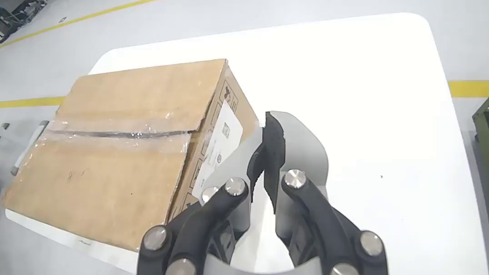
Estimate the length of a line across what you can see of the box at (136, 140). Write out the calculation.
Real size ≈ 25.5 cm
Edge pixels: (65, 229), (200, 62)
Apparent size = √((200 − 65)² + (229 − 62)²) = 215 px
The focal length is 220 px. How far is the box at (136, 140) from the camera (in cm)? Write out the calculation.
Distance from the camera = focal length × real size ÷ apparent size = 220 × 25.5 ÷ 215 = 26.1 cm
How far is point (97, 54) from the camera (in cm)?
211.2
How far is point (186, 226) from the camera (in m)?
0.07
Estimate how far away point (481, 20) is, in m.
1.14
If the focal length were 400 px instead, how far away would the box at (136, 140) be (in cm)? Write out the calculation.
Distance from the camera = focal length × real size ÷ apparent size = 400 × 25.5 ÷ 215 = 47.4 cm
